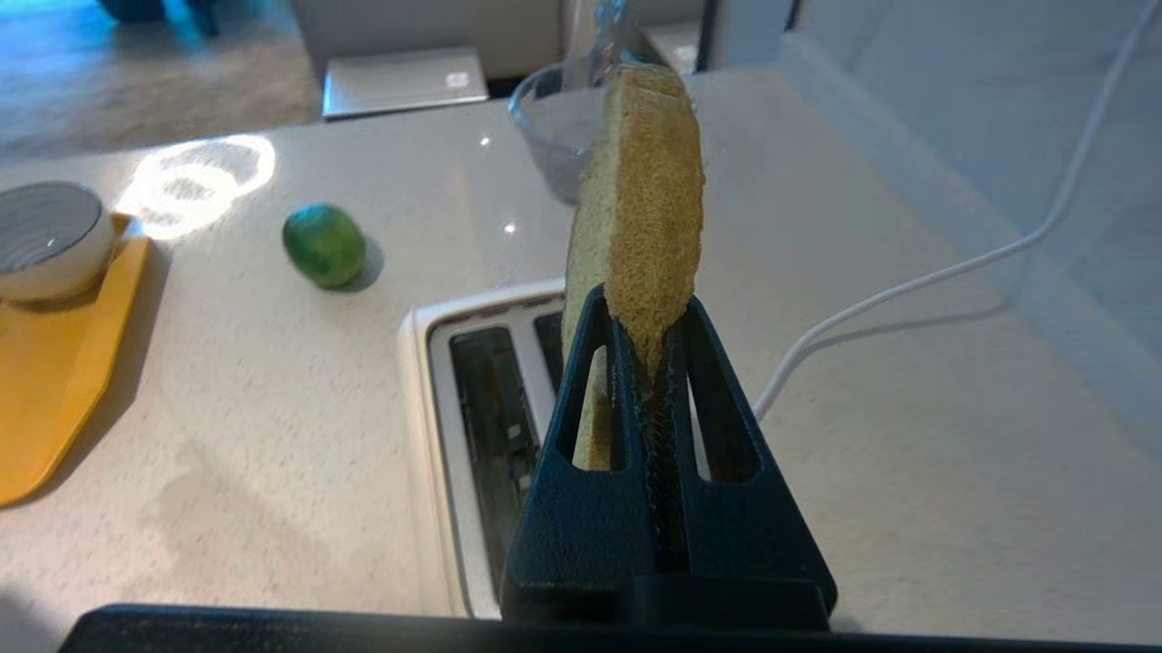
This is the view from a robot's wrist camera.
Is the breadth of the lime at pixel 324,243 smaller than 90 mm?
Yes.
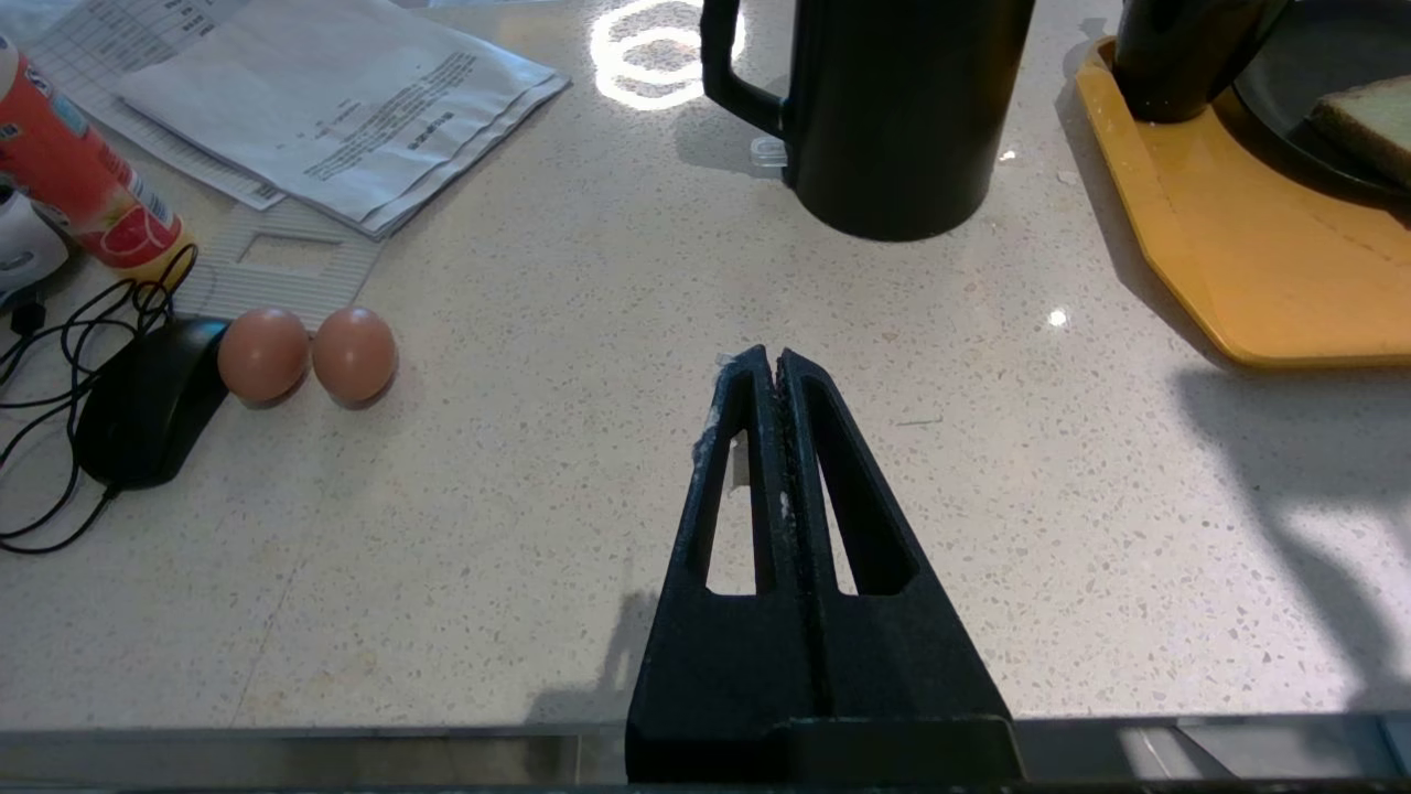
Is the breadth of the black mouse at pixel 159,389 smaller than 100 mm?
Yes.
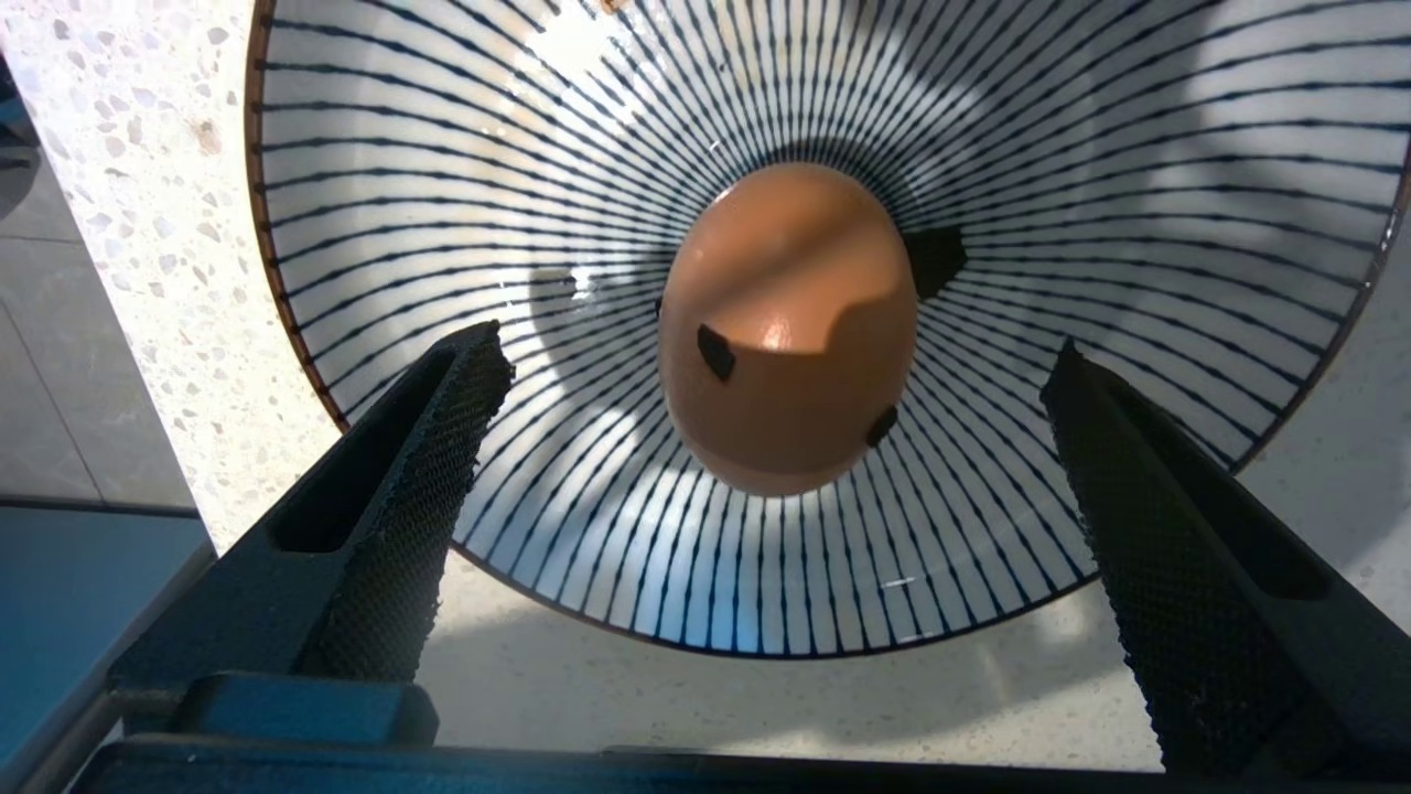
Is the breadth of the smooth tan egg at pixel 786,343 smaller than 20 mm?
No.
